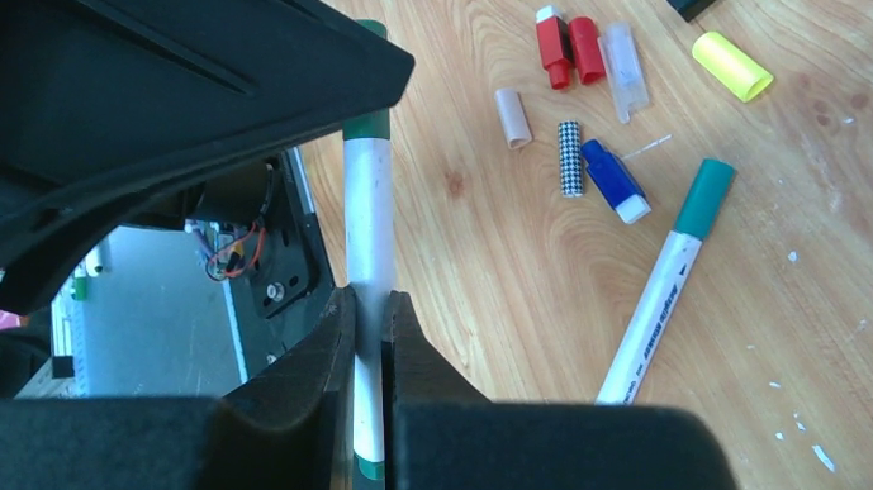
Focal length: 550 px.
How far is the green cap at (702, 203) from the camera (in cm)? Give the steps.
Physical size ≈ 3.0 cm
Edge pixels: (689, 234), (721, 162)
Size in pixels = √((721 − 689)² + (234 − 162)²) = 79 px
Depth = focal length × physical size ÷ size in pixels = 550 × 3.0 ÷ 79 = 20.9 cm
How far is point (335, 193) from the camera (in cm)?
38.0
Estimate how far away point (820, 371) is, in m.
0.19
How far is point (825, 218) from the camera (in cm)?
19.3
